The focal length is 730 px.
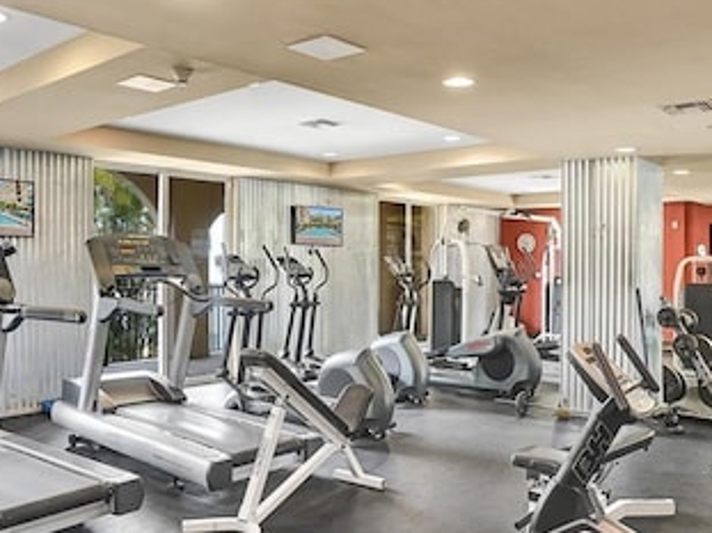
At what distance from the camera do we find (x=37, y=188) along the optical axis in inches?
267

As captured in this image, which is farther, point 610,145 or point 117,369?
point 117,369

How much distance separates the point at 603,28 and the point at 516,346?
462cm

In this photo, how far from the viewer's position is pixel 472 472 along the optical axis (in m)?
4.88

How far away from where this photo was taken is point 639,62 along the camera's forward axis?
3.44 m

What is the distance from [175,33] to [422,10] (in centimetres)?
108

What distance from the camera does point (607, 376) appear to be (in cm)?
250

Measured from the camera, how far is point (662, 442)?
5.67m

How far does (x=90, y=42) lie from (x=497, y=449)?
3.91m

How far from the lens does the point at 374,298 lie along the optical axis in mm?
10526

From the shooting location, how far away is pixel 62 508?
11.7ft

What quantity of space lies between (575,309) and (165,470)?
4.12 metres

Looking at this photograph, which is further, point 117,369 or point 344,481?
point 117,369

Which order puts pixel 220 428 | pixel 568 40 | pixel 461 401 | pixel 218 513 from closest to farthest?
1. pixel 568 40
2. pixel 218 513
3. pixel 220 428
4. pixel 461 401

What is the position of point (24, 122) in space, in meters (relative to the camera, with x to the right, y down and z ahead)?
(-2.40, -1.04, 5.39)

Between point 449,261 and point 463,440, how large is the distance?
20.8 feet

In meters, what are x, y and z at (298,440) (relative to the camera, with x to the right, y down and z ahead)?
(-0.36, 1.13, 4.73)

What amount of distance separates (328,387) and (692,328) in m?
3.71

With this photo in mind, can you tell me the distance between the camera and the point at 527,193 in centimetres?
1201

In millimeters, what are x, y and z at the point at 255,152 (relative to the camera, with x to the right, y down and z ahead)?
(-1074, -1234, 7909)

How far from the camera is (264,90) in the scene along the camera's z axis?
518cm

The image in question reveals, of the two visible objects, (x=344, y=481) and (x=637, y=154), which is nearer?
(x=344, y=481)

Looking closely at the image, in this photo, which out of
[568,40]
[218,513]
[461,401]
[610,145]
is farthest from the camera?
[461,401]
